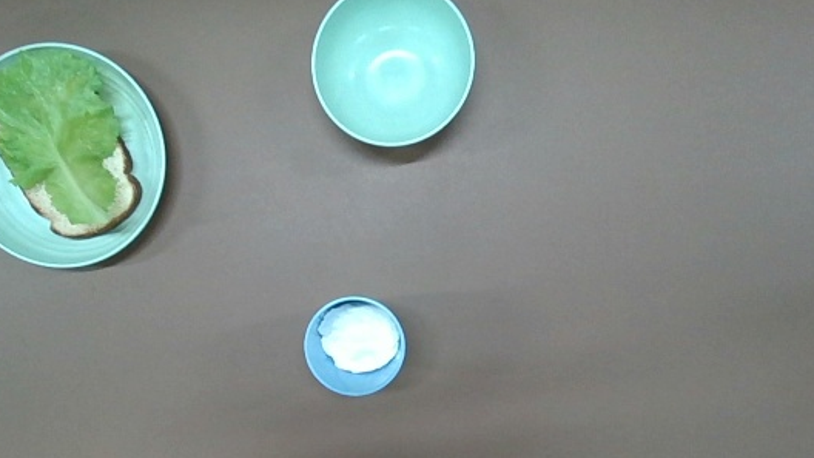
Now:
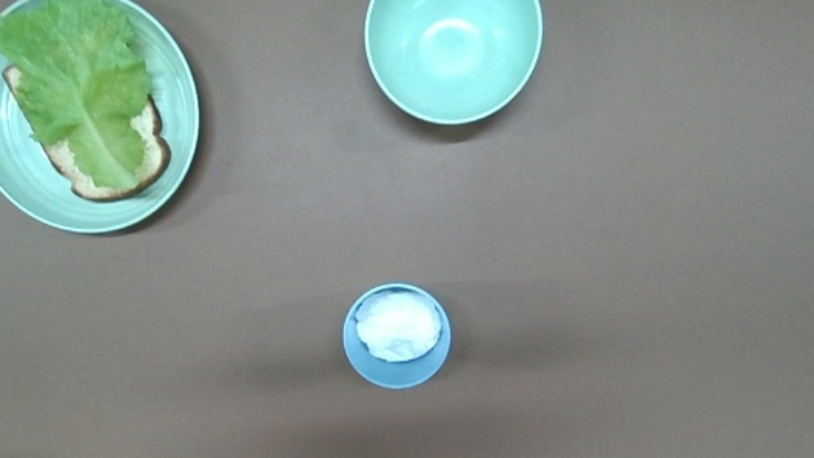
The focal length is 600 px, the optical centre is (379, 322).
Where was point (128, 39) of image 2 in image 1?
[97, 87]
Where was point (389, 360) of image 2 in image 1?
[354, 371]
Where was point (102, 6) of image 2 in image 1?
[72, 60]
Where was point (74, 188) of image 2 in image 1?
[53, 227]
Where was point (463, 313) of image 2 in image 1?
[425, 324]
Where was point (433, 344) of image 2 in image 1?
[394, 353]
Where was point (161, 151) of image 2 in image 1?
[132, 188]
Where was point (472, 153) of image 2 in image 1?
[423, 172]
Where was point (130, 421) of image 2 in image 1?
[115, 445]
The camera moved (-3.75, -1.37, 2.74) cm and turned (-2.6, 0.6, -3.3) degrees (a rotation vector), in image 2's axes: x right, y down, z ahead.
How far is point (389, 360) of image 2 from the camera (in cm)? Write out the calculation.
Same point in image 1: (354, 371)
Lens distortion: small
Without the rotation = (354, 371) rotated by (2.6, -0.6, 3.3) degrees = (346, 342)
Shift in x = 346 − 389 = -43 px
Pixels from centre = 346 − 379 = -33 px
Depth = (focal length × move right − pixels from centre × move ahead) ÷ shift = (600 × (-3.75) − (-33) × 2.74) ÷ (-43) = (-2250 − (-90.42)) ÷ (-43) = -2159.58 ÷ (-43) = 50.2 cm
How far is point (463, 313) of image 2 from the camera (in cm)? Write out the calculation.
Same point in image 1: (425, 324)
Lens distortion: small
Without the rotation = (425, 324) rotated by (2.6, -0.6, 3.3) degrees = (419, 299)
Shift in x = 419 − 463 = -44 px
Pixels from centre = 419 − 379 = 40 px
Depth = (focal length × move right − pixels from centre × move ahead) ÷ shift = (600 × (-3.75) − 40 × 2.74) ÷ (-44) = (-2250 − 109.6) ÷ (-44) = -2359.6 ÷ (-44) = 53.6 cm
